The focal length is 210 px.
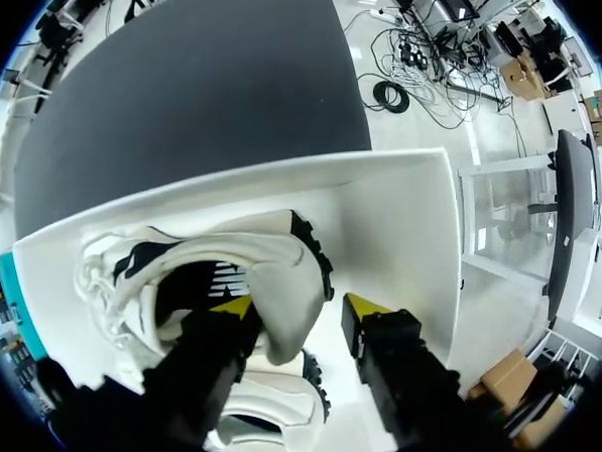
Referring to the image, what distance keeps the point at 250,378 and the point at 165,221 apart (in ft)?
0.576

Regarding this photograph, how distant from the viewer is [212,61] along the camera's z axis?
6.70 inches

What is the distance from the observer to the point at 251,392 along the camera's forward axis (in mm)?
143

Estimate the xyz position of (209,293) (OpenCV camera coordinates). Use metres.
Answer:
(-0.075, 0.056, 0.157)

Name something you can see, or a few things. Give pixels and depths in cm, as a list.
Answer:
- shoe (224,274): 15.5 cm

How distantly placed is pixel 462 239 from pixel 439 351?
1312 millimetres

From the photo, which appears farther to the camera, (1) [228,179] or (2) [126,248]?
(2) [126,248]

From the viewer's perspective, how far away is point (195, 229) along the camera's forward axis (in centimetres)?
18.5

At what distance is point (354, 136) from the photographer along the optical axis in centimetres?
18.5

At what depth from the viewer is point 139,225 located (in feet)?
0.596

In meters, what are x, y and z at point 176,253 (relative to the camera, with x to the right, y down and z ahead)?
(-0.073, 0.017, 0.109)

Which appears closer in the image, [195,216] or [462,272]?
[195,216]

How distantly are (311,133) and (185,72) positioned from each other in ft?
0.563

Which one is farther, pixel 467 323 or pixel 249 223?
pixel 467 323

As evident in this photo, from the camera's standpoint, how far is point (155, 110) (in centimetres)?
17.5

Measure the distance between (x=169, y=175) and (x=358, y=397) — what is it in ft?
1.168

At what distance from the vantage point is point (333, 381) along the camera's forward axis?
0.206 metres

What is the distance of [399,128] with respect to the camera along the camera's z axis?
92.1 cm
